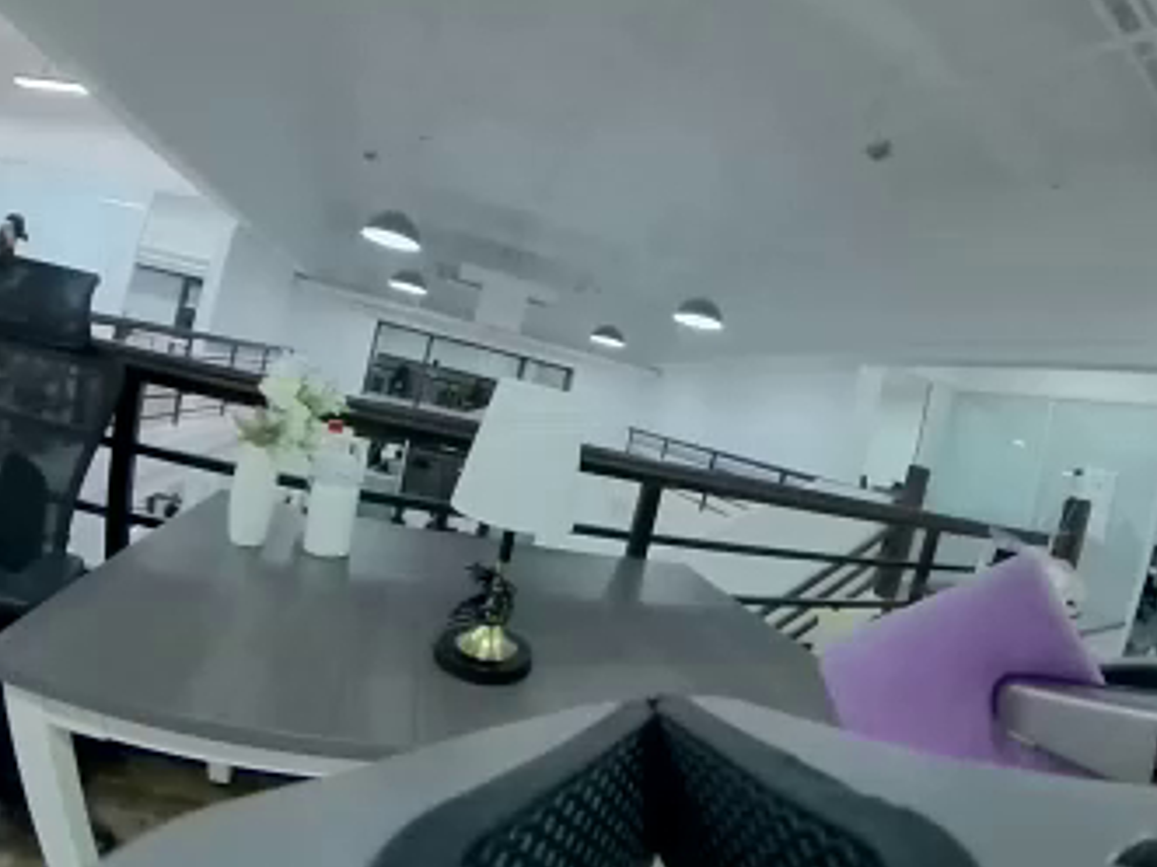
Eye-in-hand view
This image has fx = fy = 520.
<question>Planning a pinch grasp on the shade seen at <522, 473>: how wide is it in cm?</question>
<answer>12.8 centimeters</answer>
<question>How far does the camera sit from the shade seen at <522, 473> in cm?</question>
<answer>60.9 centimeters</answer>
